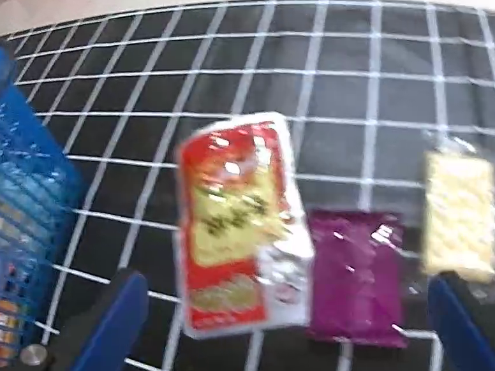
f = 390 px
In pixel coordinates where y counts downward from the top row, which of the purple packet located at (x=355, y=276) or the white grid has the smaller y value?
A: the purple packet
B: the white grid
B
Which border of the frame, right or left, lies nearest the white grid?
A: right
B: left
A
